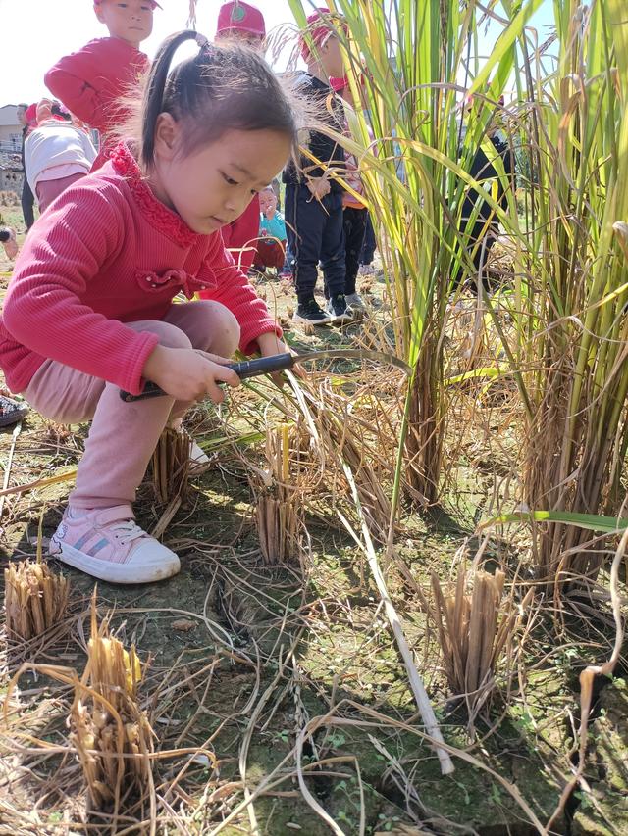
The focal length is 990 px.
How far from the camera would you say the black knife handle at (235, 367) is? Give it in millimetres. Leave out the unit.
1304

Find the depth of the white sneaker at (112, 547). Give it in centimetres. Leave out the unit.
133.3

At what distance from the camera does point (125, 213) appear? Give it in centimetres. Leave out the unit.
137.2

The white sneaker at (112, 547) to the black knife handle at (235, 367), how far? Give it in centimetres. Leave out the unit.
29.5

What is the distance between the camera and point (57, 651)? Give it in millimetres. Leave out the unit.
1191

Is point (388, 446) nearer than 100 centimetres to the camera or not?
No

